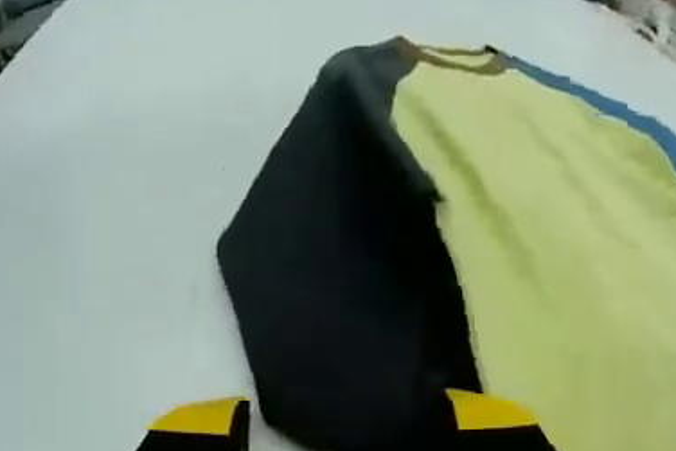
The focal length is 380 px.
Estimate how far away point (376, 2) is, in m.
0.454
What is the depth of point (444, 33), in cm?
40.8
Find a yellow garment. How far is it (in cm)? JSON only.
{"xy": [617, 322], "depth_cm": 17.3}
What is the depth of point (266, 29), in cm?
34.7
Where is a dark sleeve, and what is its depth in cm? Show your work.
Location: (337, 272)
Opposite edges: (231, 301), (445, 255)
Size in pixels = √((445 − 231)² + (301 − 255)²) = 219 px
Physical size ≈ 10.0 cm
Depth = focal length × physical size / size in pixels = 380 × 10.0 / 219 = 17.4 cm
